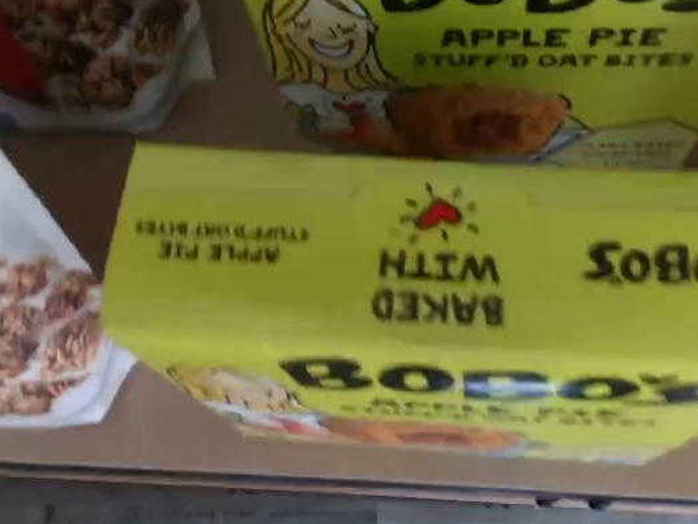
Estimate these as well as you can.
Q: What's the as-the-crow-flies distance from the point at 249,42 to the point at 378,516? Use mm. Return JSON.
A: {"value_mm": 757}
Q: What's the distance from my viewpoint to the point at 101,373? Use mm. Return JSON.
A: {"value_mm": 311}
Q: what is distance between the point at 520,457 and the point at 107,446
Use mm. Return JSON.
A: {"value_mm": 164}
